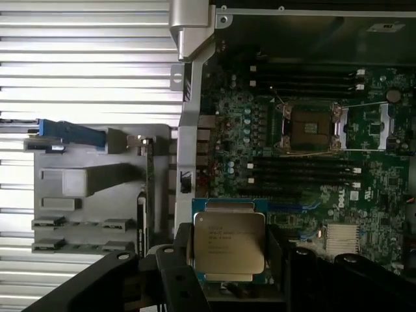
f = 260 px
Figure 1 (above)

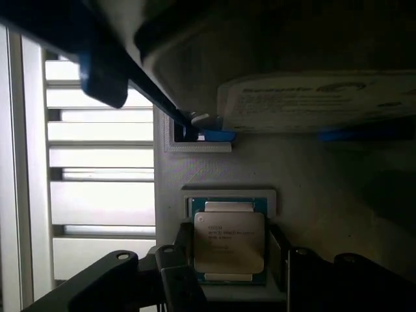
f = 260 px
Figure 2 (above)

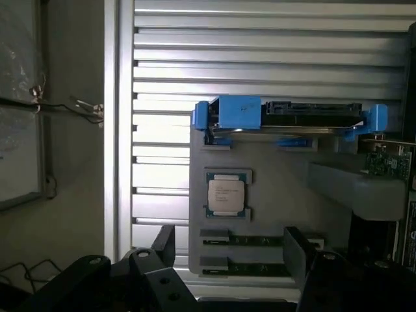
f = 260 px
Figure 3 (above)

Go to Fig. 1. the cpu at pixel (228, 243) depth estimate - 134 mm.
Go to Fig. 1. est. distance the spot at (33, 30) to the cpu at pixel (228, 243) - 475 mm.
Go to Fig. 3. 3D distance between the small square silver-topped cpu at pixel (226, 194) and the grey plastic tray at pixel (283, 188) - 72 mm.
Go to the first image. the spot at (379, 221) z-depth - 368 mm.
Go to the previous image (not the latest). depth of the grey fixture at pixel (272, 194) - 152 mm.
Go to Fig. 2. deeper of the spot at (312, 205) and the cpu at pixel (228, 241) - The spot at (312, 205).
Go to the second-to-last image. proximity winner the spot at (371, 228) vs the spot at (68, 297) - The spot at (68, 297).
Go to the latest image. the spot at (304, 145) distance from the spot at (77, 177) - 1140 mm.
